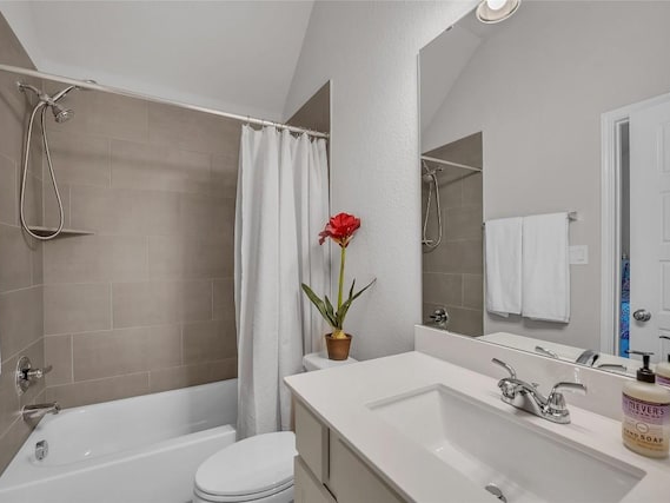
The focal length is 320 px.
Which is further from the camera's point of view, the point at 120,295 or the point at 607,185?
the point at 120,295

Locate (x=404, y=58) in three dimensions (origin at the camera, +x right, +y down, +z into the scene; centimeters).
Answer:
(28, -77, 129)

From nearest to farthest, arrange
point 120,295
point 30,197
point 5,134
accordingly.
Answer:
point 5,134
point 30,197
point 120,295

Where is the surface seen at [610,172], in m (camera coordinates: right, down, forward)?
(0.60, -0.17, 0.71)

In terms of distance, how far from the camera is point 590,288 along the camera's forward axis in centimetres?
75

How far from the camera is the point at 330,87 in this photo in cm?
179

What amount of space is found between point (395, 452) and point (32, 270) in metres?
1.95

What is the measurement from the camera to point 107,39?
180cm

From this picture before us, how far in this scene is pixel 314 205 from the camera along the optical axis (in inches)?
68.9

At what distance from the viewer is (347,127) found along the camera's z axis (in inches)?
64.4

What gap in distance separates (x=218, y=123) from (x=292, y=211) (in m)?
1.07

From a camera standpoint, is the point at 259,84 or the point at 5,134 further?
the point at 259,84

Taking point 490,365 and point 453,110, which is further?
point 453,110

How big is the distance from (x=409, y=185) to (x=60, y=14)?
2018 mm

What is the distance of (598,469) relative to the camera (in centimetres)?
56

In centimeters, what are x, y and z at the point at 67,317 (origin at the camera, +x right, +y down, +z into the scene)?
(-152, 38, 179)

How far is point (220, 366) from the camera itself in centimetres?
221

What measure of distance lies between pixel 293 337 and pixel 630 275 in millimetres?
1326

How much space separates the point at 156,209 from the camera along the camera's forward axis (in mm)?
2033

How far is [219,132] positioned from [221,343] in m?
1.47

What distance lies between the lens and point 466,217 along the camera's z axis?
3.51ft

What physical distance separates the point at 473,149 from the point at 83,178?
6.81 ft

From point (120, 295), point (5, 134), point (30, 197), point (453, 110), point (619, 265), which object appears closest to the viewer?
point (619, 265)
